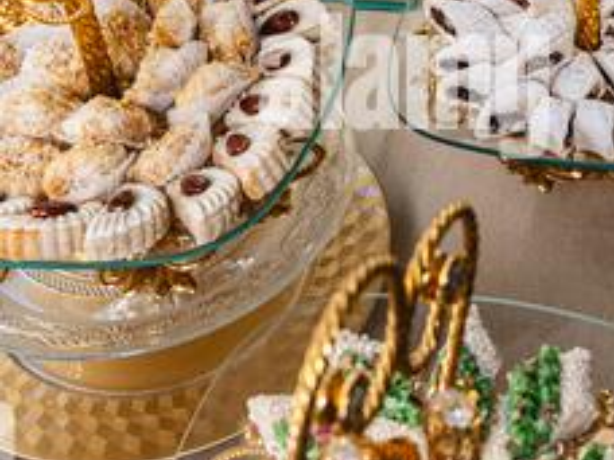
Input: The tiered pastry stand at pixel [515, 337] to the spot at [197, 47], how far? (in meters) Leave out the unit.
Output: 0.262
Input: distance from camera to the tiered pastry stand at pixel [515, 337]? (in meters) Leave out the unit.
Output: 1.029
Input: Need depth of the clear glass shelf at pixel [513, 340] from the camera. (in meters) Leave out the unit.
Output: 1.028
